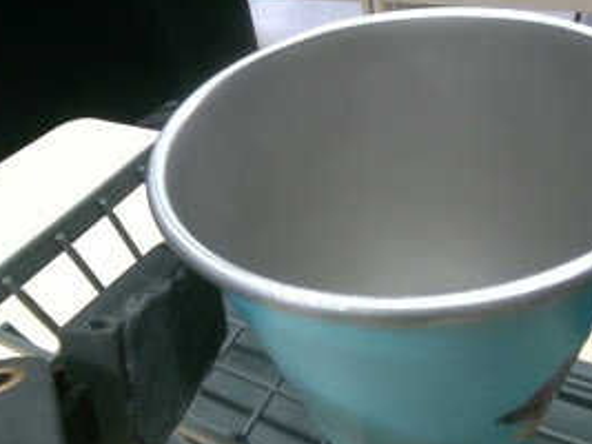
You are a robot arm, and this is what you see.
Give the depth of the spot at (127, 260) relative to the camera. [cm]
32 centimetres
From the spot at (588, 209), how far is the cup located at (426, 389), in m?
0.05 metres
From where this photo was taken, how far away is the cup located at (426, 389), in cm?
6 centimetres
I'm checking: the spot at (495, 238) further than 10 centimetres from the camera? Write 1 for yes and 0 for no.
1
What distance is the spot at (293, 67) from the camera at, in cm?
11 centimetres
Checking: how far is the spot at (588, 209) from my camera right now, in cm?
9 centimetres
